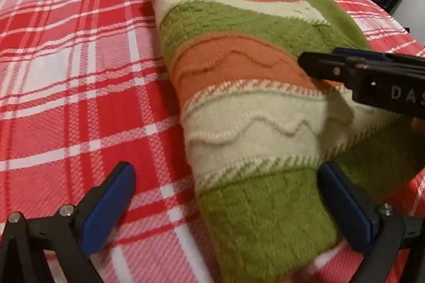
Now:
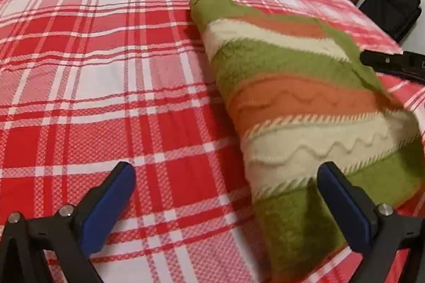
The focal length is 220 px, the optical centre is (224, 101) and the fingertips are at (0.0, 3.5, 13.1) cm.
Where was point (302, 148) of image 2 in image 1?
[259, 120]
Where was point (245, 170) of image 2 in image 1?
[186, 152]
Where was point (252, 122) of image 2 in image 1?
[192, 90]
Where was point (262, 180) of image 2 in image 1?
[204, 164]
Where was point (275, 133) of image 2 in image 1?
[220, 101]
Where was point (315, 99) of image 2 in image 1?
[278, 64]
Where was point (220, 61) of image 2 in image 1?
[166, 27]
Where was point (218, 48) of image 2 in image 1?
[165, 13]
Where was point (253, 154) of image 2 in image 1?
[193, 131]
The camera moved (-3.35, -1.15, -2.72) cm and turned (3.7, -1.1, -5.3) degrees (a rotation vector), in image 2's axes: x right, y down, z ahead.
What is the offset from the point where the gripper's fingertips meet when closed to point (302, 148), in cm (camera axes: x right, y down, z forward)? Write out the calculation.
Match in image 1: (259, 120)
Lens distortion: too large to triangulate
Estimated depth ≈ 12.5 cm
Right of the camera ≈ 4.8 cm
Down from the camera ≈ 2.9 cm
Offset = (right, down, depth) - fingertips = (4.8, 2.9, 12.5) - (0.0, 3.5, 13.1) = (4.8, -0.6, -0.6) cm
Between the fingers? maybe
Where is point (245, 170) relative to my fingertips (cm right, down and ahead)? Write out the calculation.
Match in image 1: (186, 152)
Lens distortion: small
Corrected for the turn = (186, 152) rotated by (-3.7, 1.1, 5.3) degrees = (184, 163)
Disparity in x = 184 - 245 = -61 px
Pixels from centre = 184 - 224 = -40 px
Depth = (focal length · move right - pixels from centre · move ahead) / disparity = (220 · (-3.35) - (-40) · (-2.72)) / (-61) = (-737 - 108.8) / (-61) = -845.8 / (-61) = 13.9 cm
Right of the camera ≈ 1.4 cm
Down from the camera ≈ 4.6 cm
Offset = (right, down, depth) - fingertips = (1.4, 4.6, 13.9) - (0.0, 3.5, 13.1) = (1.4, 1.1, 0.8) cm
Between the fingers? maybe
